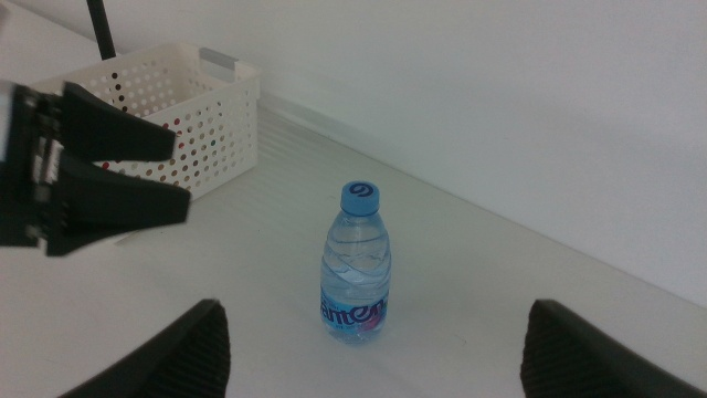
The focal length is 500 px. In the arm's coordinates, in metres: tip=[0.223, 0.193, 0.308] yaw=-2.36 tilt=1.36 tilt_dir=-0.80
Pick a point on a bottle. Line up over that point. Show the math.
Bottle: pixel (356, 266)
Spot straight below the gripper: below the picture
Offset right in the picture ≈ 0.003 m
Offset up in the picture ≈ 0.240 m
Picture right, in the arm's axes = (cos(yaw), sin(yaw)) = (cos(-2.36), sin(-2.36)) = (-0.710, -0.704)
Picture up, in the arm's axes = (-sin(yaw), cos(yaw)) = (0.704, -0.710)
Move = offset right × picture right + offset up × picture up = 0.003 × (-0.710, -0.704) + 0.240 × (0.704, -0.710) = (0.167, -0.173) m
New position = tip + move = (0.223, 0.193) + (0.167, -0.173) = (0.390, 0.020) m
Distance to move = √(0.167² + (-0.173)²) = 0.240 m
Lined up before the move (within 0.02 m)? 0.240 ≥ 0.02, so no
